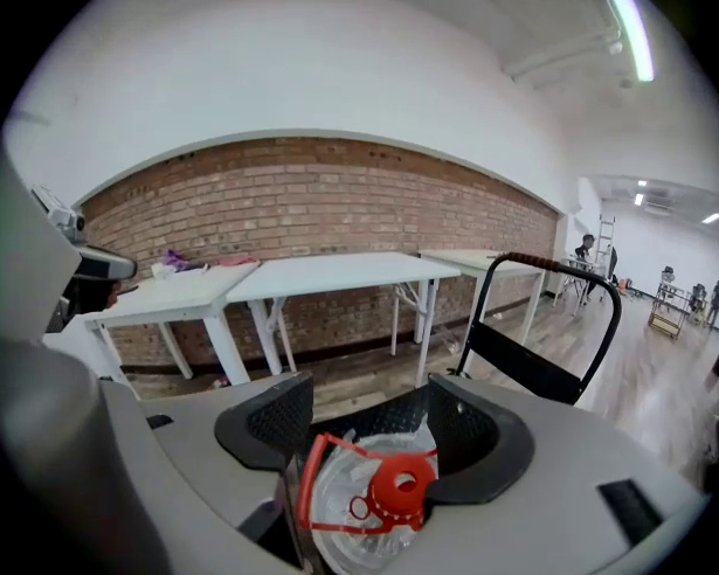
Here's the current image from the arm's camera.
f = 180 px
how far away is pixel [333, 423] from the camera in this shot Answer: About 0.606 m.
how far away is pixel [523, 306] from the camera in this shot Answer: About 1.801 m.
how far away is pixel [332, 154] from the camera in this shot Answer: About 0.863 m.
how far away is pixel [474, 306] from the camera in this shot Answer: About 0.763 m.
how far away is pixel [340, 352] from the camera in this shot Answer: About 1.240 m.
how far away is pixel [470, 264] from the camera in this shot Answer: About 0.761 m.
